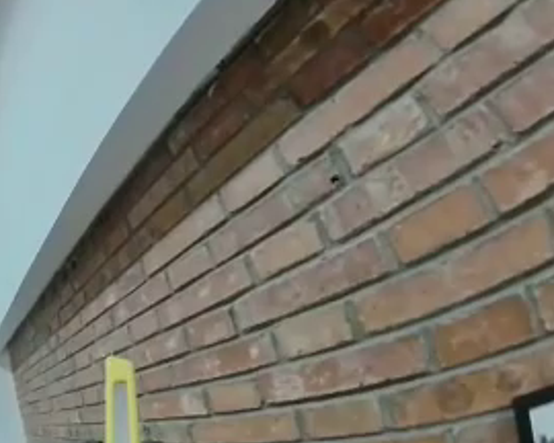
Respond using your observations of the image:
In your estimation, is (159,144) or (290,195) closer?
(290,195)

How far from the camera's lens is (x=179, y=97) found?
499 millimetres

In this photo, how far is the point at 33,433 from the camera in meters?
0.97

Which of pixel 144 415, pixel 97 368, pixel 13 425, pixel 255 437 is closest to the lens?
pixel 255 437

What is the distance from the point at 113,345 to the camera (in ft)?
2.11

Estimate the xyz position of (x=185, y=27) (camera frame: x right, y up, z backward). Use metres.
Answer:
(-0.099, 0.267, -0.396)

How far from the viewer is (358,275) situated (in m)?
0.40

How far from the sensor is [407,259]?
374 mm

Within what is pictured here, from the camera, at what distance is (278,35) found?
1.590 feet

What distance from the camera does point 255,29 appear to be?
492 millimetres

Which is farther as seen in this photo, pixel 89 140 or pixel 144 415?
pixel 144 415

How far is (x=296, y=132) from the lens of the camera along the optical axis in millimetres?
460

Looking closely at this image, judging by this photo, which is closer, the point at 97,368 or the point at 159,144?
the point at 159,144

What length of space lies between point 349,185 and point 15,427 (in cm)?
205.7

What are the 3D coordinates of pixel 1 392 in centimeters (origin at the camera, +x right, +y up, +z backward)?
(-154.6, -98.9, -110.7)

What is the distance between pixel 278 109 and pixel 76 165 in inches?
15.05

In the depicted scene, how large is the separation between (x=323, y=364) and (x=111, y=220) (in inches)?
22.74

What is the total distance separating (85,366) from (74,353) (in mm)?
85

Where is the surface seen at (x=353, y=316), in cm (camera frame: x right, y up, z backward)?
(9.8, -11.1, -39.2)

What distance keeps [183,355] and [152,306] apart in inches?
5.04

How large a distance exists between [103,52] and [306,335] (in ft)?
1.91

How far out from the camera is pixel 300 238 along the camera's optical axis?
442 mm

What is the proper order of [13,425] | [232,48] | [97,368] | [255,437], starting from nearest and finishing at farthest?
[255,437] → [232,48] → [97,368] → [13,425]
